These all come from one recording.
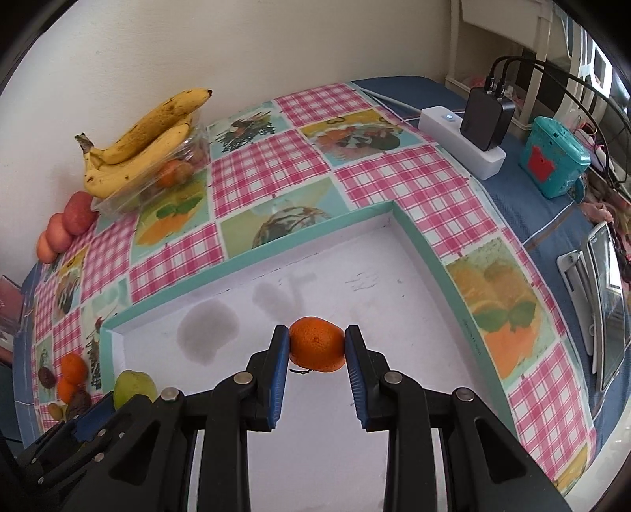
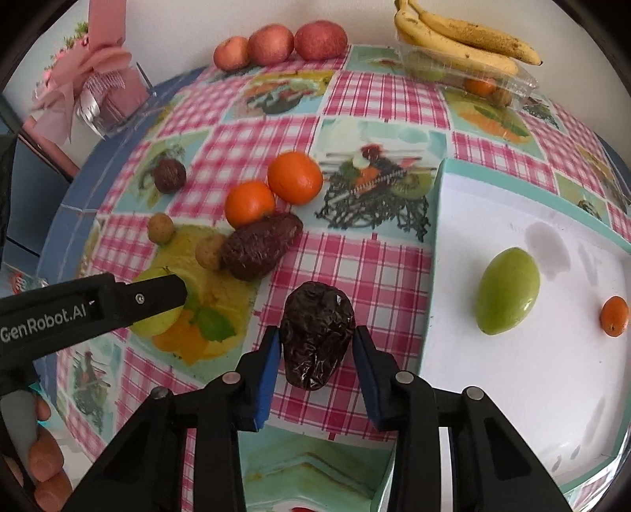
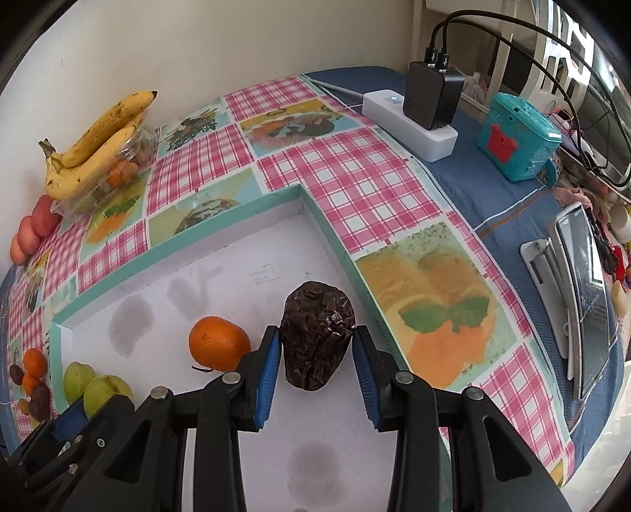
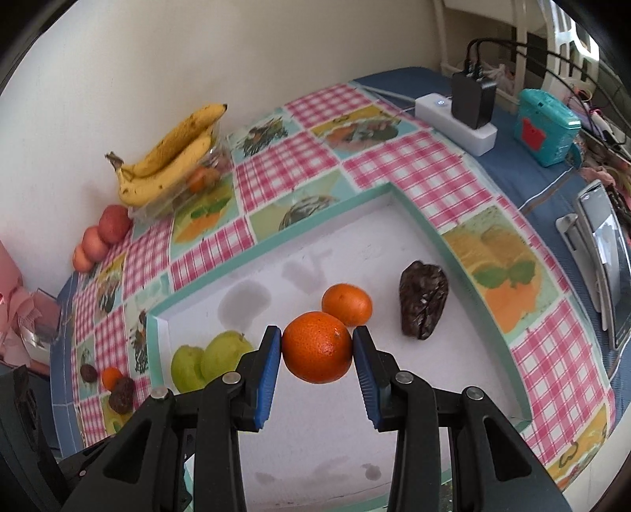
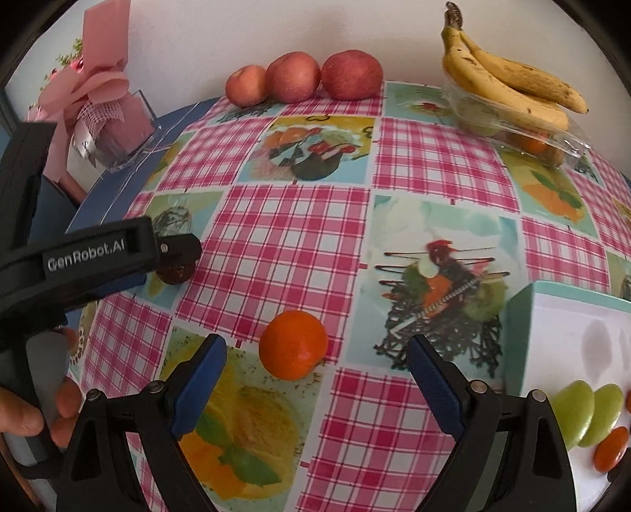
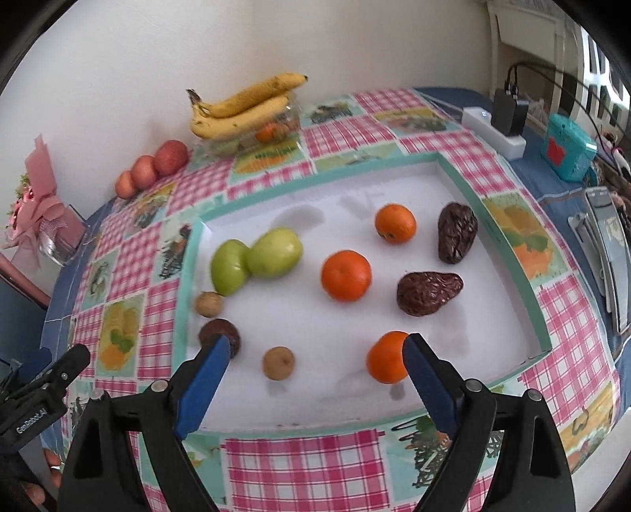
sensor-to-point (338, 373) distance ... 6.5 in
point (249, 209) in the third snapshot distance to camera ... 6.3 in
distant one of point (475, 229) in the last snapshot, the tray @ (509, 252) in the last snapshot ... Point (475, 229) in the last snapshot
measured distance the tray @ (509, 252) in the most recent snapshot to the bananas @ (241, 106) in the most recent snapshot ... 16.9 in
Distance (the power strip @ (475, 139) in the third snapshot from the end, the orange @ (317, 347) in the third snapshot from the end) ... 11.0 in
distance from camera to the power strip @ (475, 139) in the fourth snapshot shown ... 8.0 in
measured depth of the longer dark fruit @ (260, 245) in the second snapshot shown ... 5.4 in
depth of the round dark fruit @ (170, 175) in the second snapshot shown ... 7.1 in
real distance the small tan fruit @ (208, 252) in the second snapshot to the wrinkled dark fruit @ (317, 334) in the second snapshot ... 3.7 in
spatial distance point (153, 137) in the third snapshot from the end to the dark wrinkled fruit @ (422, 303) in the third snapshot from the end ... 19.6 in
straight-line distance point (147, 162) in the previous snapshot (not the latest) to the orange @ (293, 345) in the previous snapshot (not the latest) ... 14.9 in
